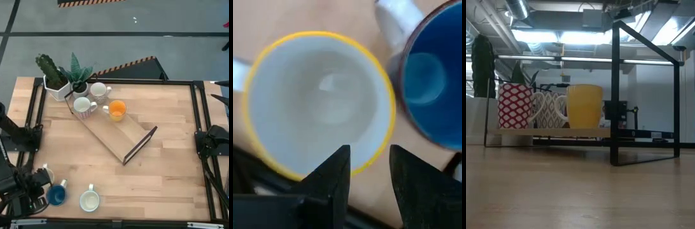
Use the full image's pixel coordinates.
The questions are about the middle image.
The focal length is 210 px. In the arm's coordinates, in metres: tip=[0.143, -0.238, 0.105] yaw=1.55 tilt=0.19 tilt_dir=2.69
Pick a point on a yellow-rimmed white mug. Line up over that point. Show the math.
Yellow-rimmed white mug: pixel (319, 101)
Where the gripper would land: (352, 118)
Gap right in the picture ≈ -0.032 m
Gap up in the picture ≈ 0.017 m
Picture right, in the arm's axes = (cos(yaw), sin(yaw)) = (cos(1.55), sin(1.55)) = (0.021, 1.000)
Picture up, in the arm's axes = (-sin(yaw), cos(yaw)) = (-1.000, 0.021)
Move = gap right · picture right + gap up · picture up = -0.032 · (0.021, 1.000) + 0.017 · (-1.000, 0.021) = (-0.018, -0.032) m
Target = tip + move = (0.143, -0.238) + (-0.018, -0.032) = (0.125, -0.270) m
Distance to move = √((-0.018)² + (-0.032)²) = 0.037 m
Lined up before moving (within 0.02 m)? 0.037 ≥ 0.02, so no
